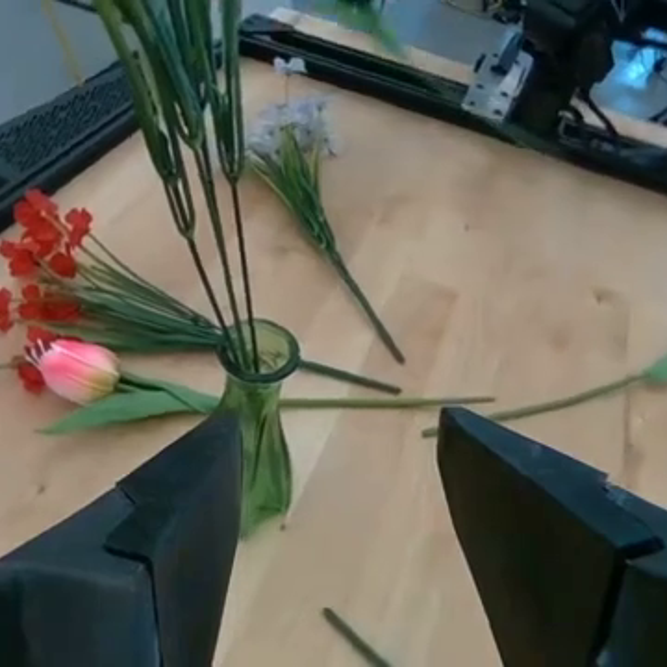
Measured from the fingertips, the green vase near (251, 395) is 0.16 meters away.
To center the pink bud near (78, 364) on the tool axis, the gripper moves 0.13 meters left and 0.08 meters down.
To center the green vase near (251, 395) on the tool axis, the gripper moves 0.02 meters left and 0.06 meters down.
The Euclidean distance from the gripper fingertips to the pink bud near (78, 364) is 0.28 meters.
